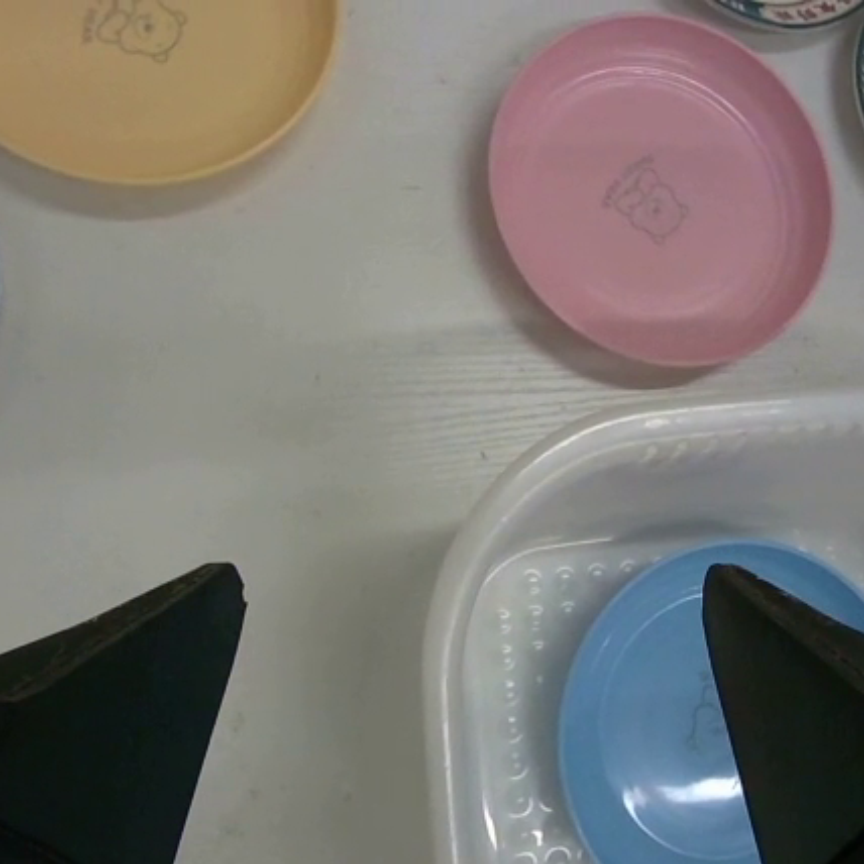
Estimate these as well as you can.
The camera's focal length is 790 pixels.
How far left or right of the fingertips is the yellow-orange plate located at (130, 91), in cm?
left by 18.2 centimeters
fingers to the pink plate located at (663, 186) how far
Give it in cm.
approx. 36.2 centimeters
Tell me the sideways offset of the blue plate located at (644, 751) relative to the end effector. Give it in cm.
right by 7.3 centimeters
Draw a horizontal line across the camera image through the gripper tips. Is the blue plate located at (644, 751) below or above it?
below
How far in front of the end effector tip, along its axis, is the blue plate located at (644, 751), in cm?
approx. 7.0 centimeters
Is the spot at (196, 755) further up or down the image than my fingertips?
down
